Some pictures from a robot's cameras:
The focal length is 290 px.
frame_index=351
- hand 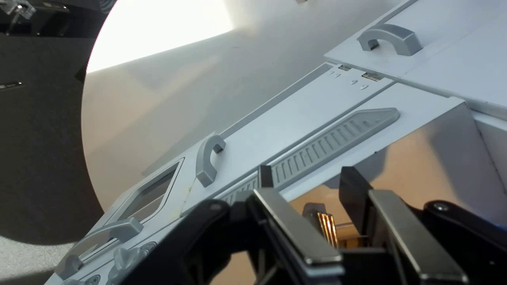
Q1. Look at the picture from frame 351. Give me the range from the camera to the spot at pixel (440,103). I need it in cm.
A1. about 17.8 cm

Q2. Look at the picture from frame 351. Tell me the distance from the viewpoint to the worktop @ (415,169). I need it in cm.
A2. about 17.9 cm

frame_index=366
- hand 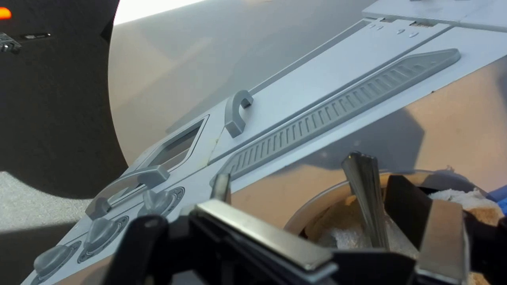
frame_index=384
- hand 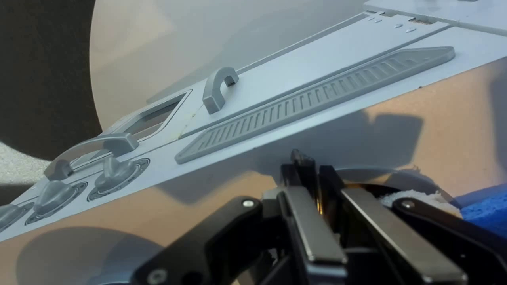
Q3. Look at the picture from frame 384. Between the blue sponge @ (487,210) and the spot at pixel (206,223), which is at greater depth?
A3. the blue sponge @ (487,210)

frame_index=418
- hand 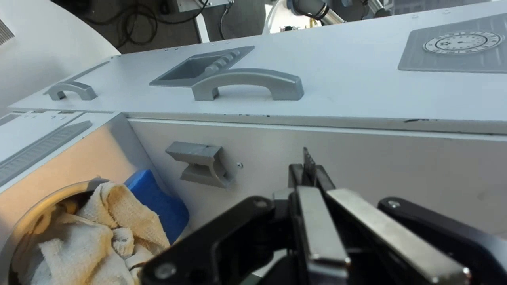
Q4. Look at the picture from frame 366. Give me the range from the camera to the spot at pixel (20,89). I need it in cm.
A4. about 151.1 cm

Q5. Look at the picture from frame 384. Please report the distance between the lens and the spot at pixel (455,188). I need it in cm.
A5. about 17.1 cm

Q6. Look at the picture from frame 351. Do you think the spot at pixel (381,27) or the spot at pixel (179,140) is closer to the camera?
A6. the spot at pixel (381,27)

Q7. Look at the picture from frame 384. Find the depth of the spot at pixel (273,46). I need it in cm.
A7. about 57.1 cm

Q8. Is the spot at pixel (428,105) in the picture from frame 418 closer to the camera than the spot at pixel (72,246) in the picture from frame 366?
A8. yes

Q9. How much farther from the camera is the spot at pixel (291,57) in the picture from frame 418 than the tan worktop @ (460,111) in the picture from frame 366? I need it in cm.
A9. 19.9 cm

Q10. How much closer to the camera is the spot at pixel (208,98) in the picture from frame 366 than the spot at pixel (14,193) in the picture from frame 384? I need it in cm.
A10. 124.4 cm

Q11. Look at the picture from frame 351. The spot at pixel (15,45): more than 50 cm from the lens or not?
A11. yes

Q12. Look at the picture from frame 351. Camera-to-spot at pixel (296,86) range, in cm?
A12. about 52.1 cm

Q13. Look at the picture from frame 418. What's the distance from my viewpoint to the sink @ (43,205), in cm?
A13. about 28.9 cm

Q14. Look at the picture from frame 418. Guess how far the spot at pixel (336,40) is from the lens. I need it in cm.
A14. about 37.1 cm

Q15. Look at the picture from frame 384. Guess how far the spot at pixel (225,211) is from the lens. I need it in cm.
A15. about 10.9 cm

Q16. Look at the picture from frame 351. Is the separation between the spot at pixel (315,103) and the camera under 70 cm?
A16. yes

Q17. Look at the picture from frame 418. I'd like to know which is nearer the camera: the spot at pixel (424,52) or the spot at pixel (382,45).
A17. the spot at pixel (424,52)

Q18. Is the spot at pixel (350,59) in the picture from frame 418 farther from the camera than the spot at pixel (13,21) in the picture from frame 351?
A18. no

